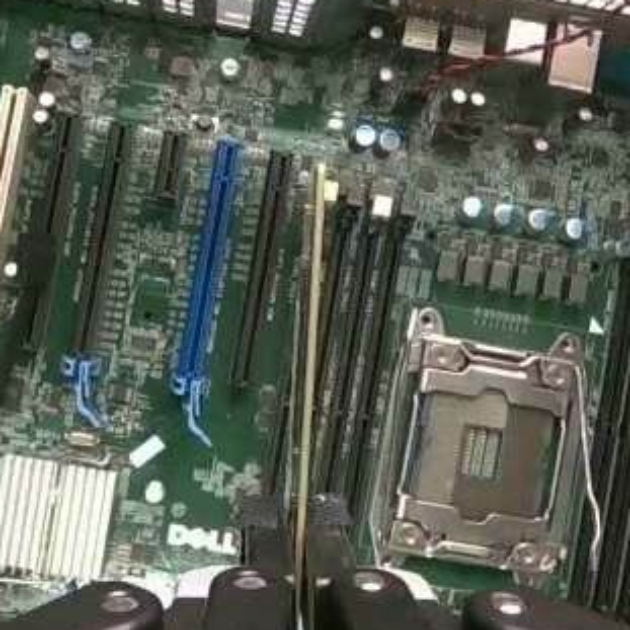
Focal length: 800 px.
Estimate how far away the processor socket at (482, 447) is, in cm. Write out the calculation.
True size ≈ 8.3 cm
Edges: (462, 563), (500, 349)
Apparent size = sqrt((500 - 462)^2 + (563 - 349)^2) = 217 px
Depth = focal length * true size / apparent size = 800 * 8.3 / 217 = 30.6 cm
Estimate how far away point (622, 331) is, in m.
0.311
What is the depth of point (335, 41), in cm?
31.4
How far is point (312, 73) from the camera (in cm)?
31.5
